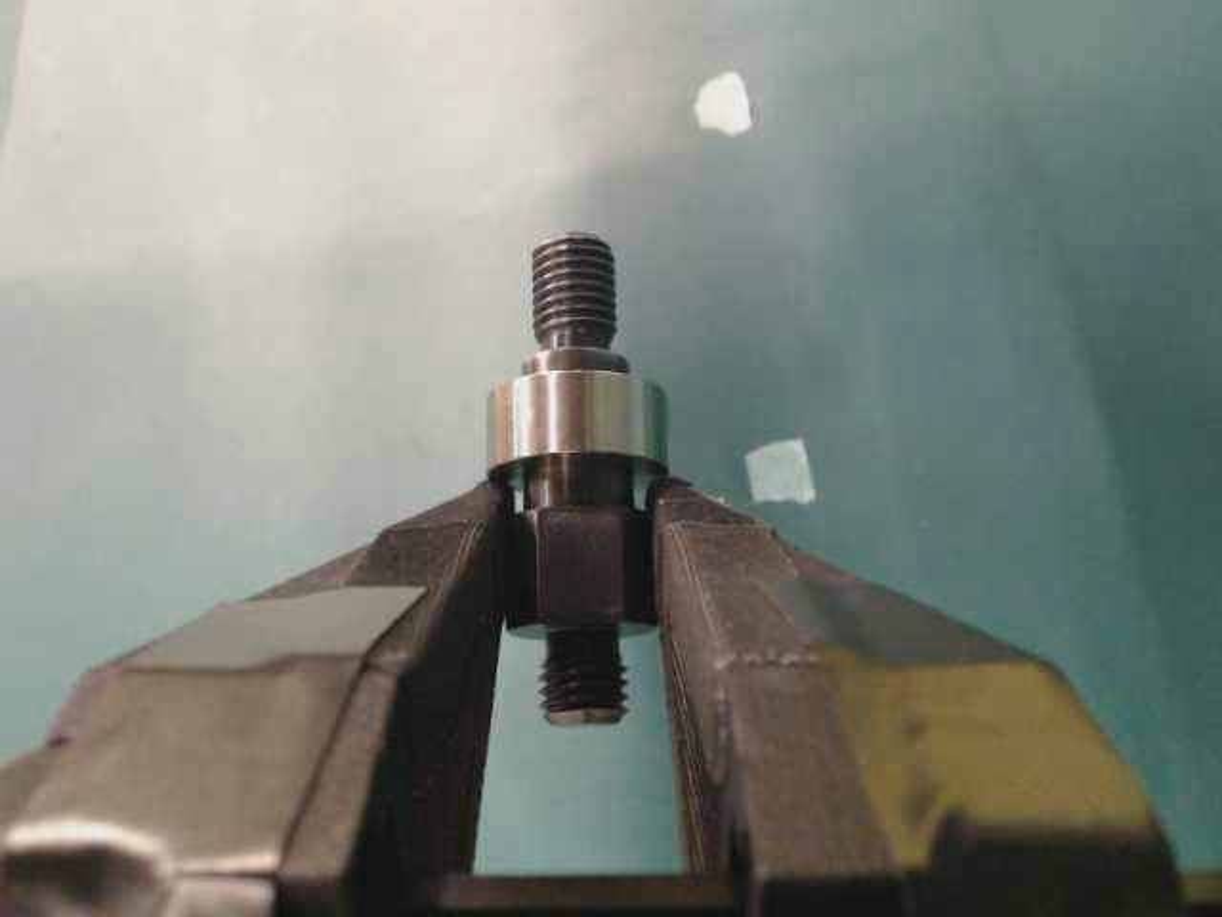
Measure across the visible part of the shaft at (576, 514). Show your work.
True size ≈ 6.3 cm
Endpoints: (576, 234), (576, 723)
Size in the image = 723 - 234 = 489 px
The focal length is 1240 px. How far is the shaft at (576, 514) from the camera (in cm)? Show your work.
Distance = focal length * true size / size in the image = 1240 * 6.3 / 489 = 16.0 cm
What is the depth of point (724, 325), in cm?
25.2
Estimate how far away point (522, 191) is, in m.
0.271
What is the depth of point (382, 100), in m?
0.287
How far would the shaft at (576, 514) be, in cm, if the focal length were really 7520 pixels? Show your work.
Distance = focal length * true size / size in the image = 7520 * 6.3 / 489 = 96.9 cm
